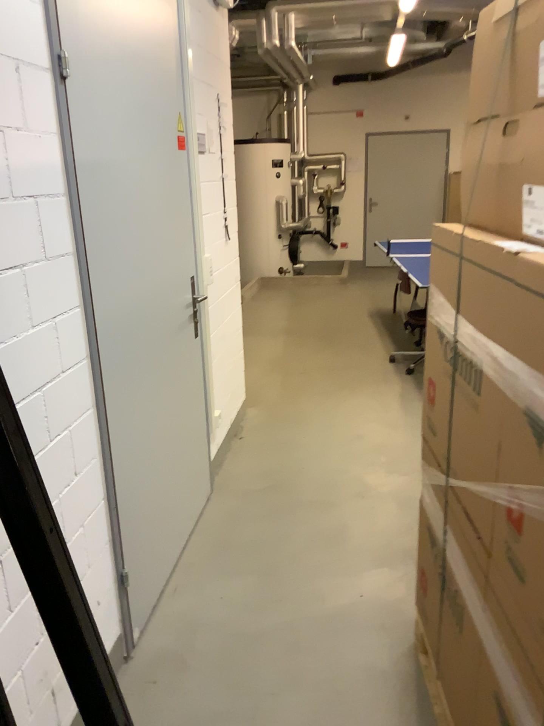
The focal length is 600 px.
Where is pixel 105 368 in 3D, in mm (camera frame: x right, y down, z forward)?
(-483, 40, 1747)

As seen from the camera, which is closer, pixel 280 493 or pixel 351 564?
pixel 351 564

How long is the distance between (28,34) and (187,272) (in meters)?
1.18

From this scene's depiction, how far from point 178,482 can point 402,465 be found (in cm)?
130

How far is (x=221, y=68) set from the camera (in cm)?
286

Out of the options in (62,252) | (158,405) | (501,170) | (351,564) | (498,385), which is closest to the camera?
(498,385)

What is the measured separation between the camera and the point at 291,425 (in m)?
3.71

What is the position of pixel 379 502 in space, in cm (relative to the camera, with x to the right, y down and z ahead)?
(51, 69, 283)

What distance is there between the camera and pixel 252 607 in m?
2.19

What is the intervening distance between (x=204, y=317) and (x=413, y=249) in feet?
8.48

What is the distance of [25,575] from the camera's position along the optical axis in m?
1.11

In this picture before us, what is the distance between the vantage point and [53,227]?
1.48 metres

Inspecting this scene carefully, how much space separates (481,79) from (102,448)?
54.0 inches

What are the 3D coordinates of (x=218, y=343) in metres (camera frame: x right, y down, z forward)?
(-0.27, -0.06, 3.10)

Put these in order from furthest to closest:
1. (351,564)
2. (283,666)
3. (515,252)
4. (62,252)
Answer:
(351,564)
(283,666)
(62,252)
(515,252)

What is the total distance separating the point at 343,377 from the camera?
4.50m

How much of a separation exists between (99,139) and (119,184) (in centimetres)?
16

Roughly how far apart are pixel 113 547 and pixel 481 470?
3.63 ft

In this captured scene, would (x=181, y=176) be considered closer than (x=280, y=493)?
Yes

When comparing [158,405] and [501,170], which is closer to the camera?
[501,170]

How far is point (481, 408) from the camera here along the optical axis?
128 centimetres

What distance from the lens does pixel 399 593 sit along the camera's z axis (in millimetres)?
2227

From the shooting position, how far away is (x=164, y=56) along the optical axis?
2.22m
